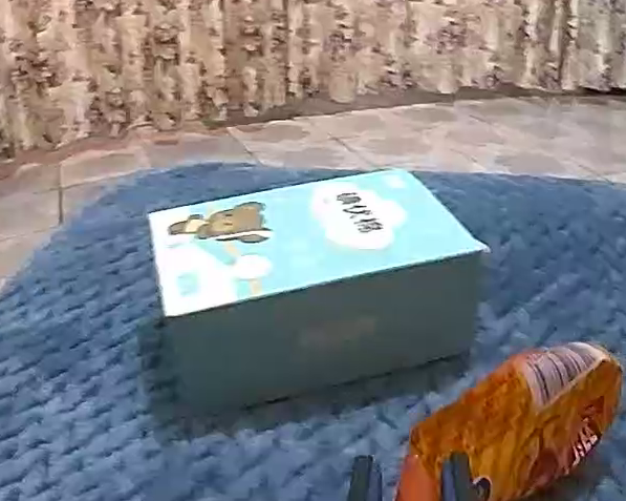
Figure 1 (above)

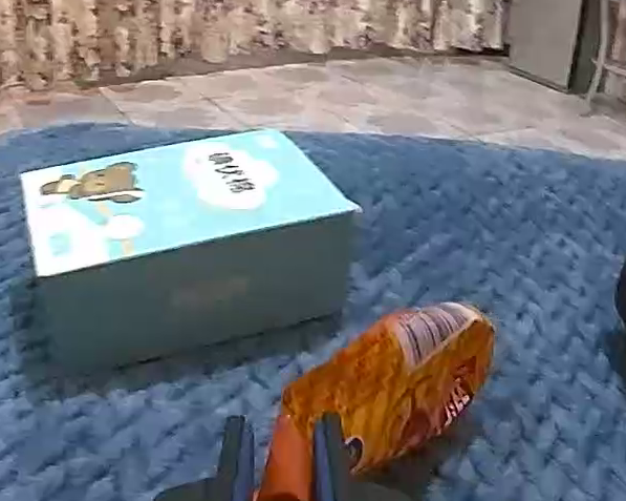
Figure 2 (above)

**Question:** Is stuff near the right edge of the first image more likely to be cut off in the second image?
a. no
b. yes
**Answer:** a

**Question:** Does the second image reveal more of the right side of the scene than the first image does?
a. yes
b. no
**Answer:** a

